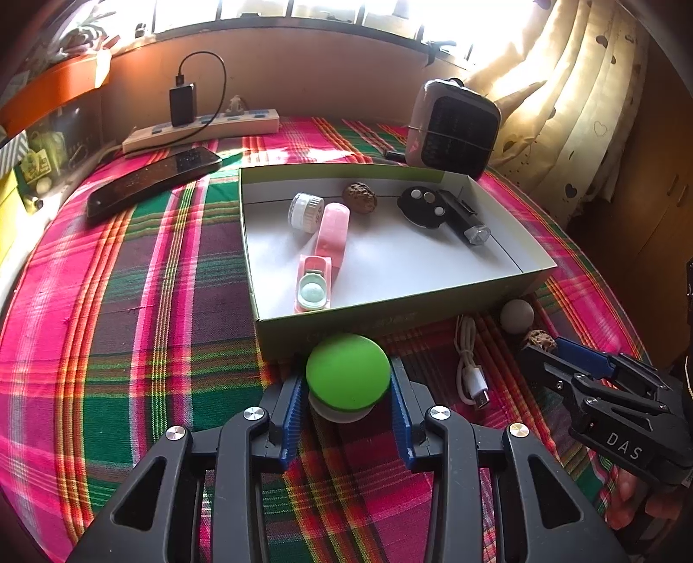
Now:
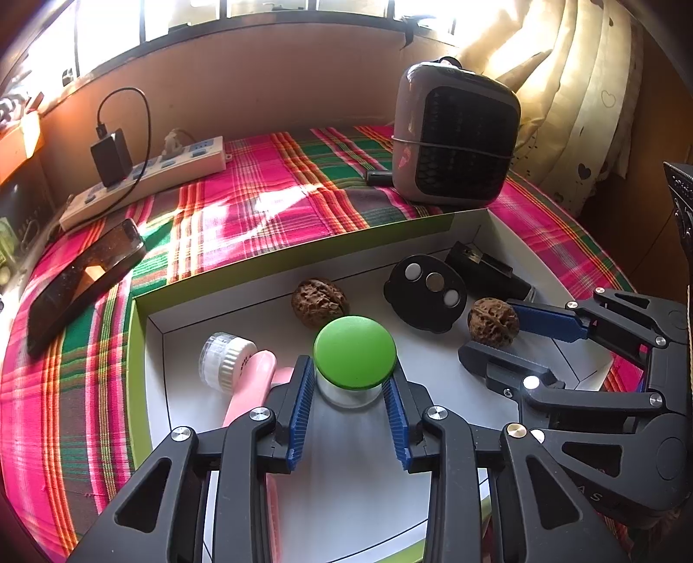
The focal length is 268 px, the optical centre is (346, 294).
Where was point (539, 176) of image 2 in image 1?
[528, 187]
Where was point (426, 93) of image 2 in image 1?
[435, 100]
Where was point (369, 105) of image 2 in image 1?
[390, 109]
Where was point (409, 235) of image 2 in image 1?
[415, 178]
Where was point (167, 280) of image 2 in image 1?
hidden
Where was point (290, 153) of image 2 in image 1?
[328, 131]
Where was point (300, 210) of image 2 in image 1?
[340, 162]
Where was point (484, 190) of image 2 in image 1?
[470, 170]
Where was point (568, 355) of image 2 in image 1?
[524, 271]
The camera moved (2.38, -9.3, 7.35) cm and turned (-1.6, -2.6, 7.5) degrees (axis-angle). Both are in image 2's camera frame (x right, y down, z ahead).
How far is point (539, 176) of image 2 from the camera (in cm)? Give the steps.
In image 1: (528, 187)
Lens distortion: too large to triangulate
Estimated depth ≈ 48.7 cm
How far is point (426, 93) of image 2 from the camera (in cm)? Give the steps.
In image 1: (435, 100)
Lens distortion: too large to triangulate
Estimated depth ≈ 15.0 cm
